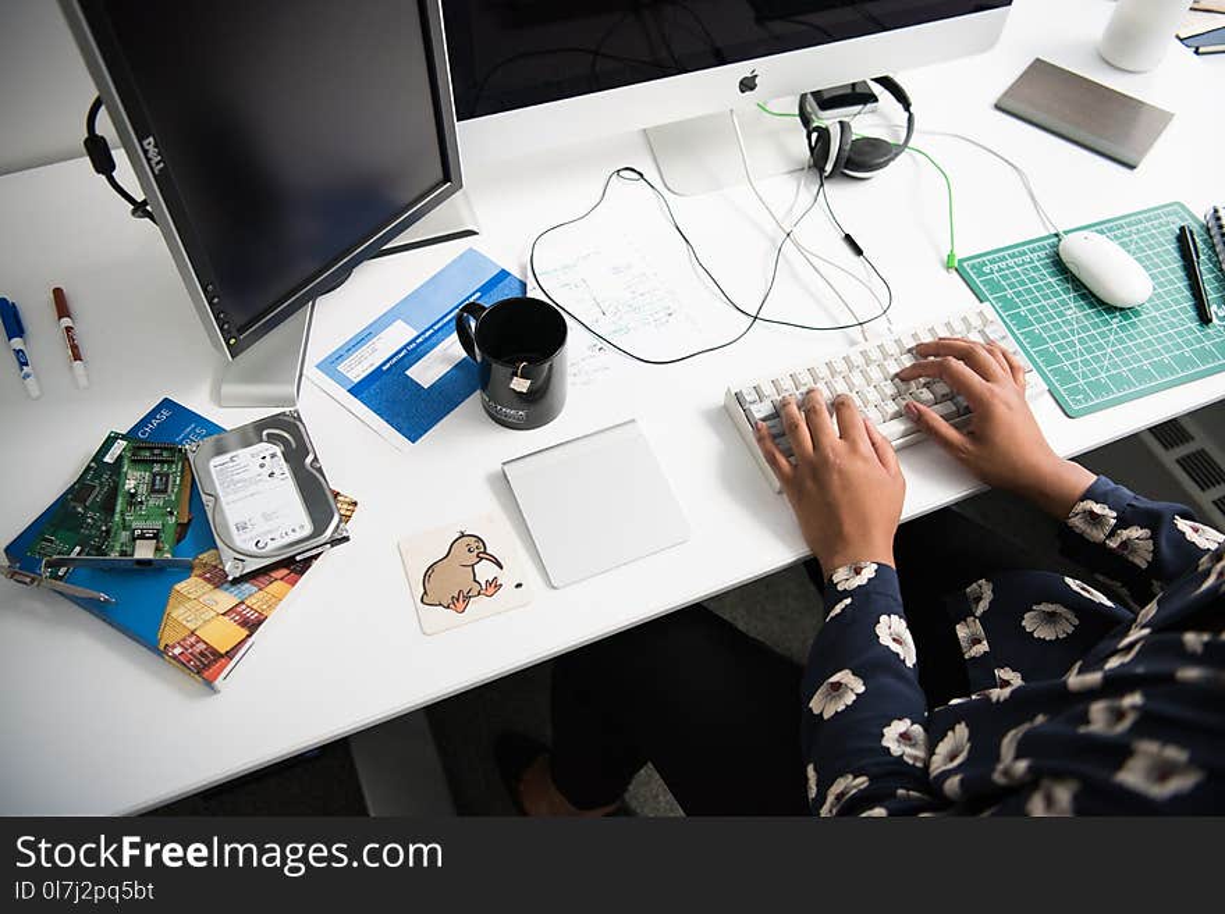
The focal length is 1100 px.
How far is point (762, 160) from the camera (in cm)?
115.1
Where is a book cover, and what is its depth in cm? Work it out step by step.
Pixel: (180, 593)
Opposite edges: (130, 431), (235, 662)
Size in the image = √((235 − 130)² + (662 − 431)²) = 254 px
True size ≈ 19.6 cm
Distance from the camera = focal length × true size / size in the image = 1100 × 19.6 / 254 = 84.9 cm
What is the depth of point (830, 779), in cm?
82.9
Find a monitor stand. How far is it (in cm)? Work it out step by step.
Pixel: (291, 335)
Opposite edges: (222, 405), (467, 199)
Size in the image = √((467 − 222)² + (405 − 199)²) = 320 px
True size ≈ 28.0 cm
Distance from the camera = focal length × true size / size in the image = 1100 × 28.0 / 320 = 96.2 cm
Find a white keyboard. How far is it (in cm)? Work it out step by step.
Pixel: (872, 383)
Opposite edges: (732, 419), (1016, 347)
Size in the image = √((1016 − 732)² + (419 − 347)²) = 293 px
True size ≈ 25.8 cm
Distance from the camera = focal length × true size / size in the image = 1100 × 25.8 / 293 = 96.9 cm
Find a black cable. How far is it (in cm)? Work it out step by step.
Pixel: (698, 260)
Opposite edges: (531, 249), (887, 308)
Size in the image = √((887 − 531)² + (308 − 249)²) = 361 px
True size ≈ 37.0 cm
Distance from the camera = focal length × true size / size in the image = 1100 × 37.0 / 361 = 112.7 cm
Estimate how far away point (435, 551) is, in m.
0.889
